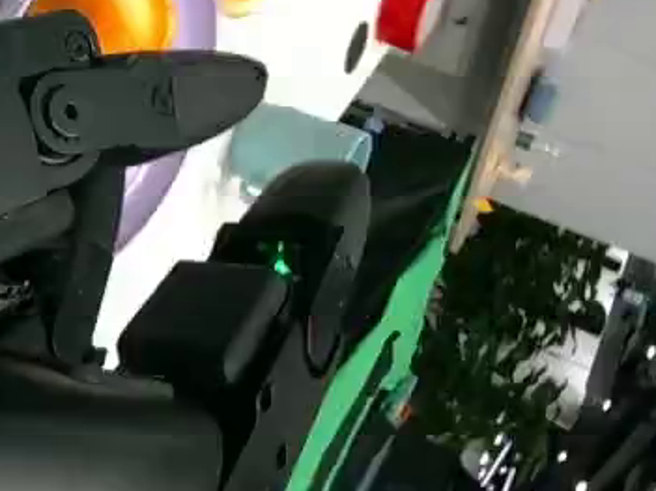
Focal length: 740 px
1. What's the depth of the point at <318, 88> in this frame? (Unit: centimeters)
74.7 cm
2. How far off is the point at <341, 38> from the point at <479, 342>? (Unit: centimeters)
391.4 cm
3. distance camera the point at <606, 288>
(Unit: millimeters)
4916 mm
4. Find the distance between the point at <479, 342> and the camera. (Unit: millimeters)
4478 mm
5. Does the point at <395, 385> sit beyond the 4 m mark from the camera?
No
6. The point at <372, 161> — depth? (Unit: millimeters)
1254 mm
